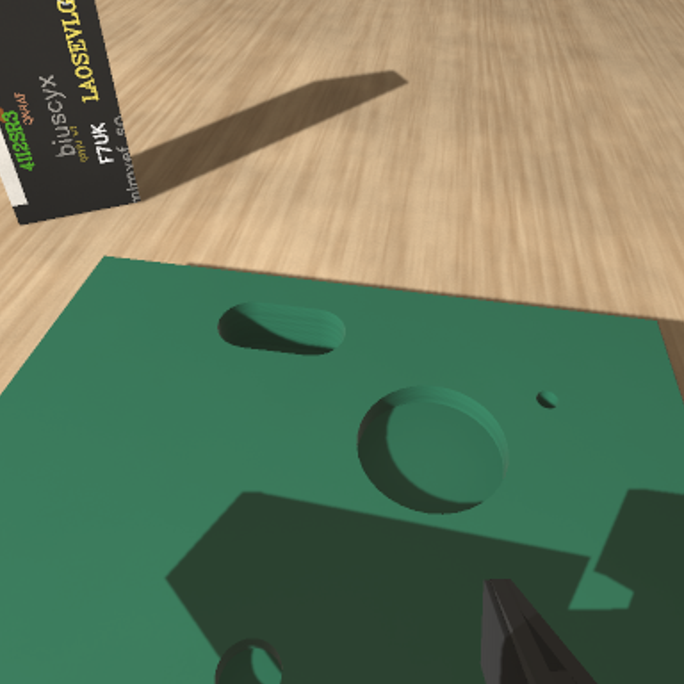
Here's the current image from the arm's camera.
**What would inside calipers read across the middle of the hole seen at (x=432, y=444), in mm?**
39

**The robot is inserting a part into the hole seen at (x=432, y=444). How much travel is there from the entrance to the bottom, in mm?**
7

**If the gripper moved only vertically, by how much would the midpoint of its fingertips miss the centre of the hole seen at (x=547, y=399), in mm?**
105

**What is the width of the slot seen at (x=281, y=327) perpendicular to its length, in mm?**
20

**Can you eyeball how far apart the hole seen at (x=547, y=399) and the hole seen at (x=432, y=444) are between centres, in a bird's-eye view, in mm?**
37

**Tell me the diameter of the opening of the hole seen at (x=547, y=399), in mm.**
6

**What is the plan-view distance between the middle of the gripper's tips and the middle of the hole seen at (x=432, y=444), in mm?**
71

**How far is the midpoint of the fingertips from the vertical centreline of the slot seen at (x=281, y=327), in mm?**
98

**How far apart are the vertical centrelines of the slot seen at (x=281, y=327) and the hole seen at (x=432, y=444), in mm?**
60

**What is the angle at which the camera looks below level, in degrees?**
46

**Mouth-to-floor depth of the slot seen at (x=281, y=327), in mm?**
19

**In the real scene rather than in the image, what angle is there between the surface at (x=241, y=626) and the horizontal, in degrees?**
0

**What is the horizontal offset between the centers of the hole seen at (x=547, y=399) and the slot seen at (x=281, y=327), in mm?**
81

